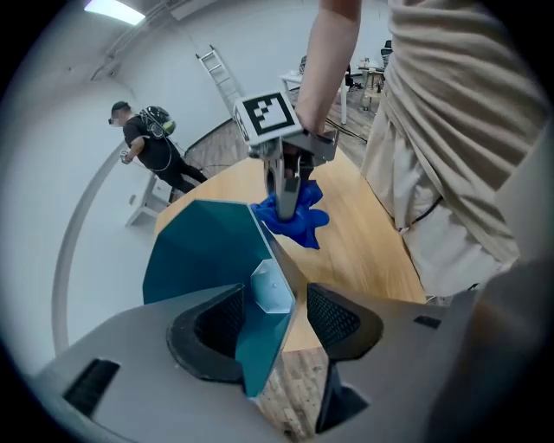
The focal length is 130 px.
The depth of the spot at pixel <272, 137> is 14.0 centimeters.
The camera is separated from the spot at pixel <338, 218> by 39.7 centimeters.
The picture puts the spot at pixel <333, 145> at a depth of 18.9 centimeters.
The spot at pixel <277, 210> appears at a camera distance of 20.5 centimeters.
Depth comparison of the spot at pixel <215, 275> and the spot at pixel <367, 207>: the farther is the spot at pixel <367, 207>.
The real-world distance between the spot at pixel <277, 210> and the spot at pixel <215, 275> is approximately 15.1 centimeters.
